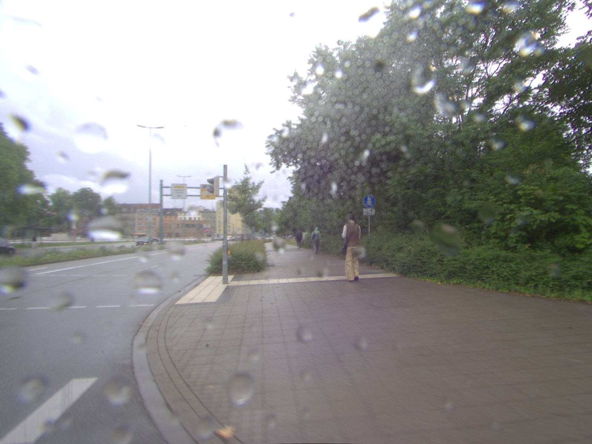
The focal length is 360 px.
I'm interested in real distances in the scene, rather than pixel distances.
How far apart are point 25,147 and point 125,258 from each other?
4637cm

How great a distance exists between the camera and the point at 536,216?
800 centimetres

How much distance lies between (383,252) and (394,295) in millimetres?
4938

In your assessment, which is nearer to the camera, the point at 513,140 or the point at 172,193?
the point at 513,140

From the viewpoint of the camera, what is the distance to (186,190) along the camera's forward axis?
44.1 metres

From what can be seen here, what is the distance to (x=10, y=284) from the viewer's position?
10891mm

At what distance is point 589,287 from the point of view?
6772 millimetres

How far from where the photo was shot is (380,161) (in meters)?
20.4

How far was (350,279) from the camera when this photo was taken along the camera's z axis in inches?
406

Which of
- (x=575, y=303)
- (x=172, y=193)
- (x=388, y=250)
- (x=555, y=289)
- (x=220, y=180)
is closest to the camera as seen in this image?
(x=575, y=303)

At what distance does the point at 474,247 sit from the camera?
31.2ft

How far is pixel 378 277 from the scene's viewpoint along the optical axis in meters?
11.2

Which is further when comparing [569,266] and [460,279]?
[460,279]

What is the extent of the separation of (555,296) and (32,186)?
211ft

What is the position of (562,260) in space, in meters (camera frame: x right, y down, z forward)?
(5.52, 0.76, 7.24)

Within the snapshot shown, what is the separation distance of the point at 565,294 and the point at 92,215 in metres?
84.1

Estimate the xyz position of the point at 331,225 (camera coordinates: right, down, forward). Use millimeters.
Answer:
(2614, 261, 26519)

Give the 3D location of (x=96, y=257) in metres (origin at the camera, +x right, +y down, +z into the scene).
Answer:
(-12.22, 2.08, 22.91)

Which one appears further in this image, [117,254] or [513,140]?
[117,254]

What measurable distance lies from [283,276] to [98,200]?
75.8 m

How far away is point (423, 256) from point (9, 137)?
43589 millimetres

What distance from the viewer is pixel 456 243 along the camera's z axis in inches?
396

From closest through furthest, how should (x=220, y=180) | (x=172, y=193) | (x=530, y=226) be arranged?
(x=530, y=226) → (x=220, y=180) → (x=172, y=193)
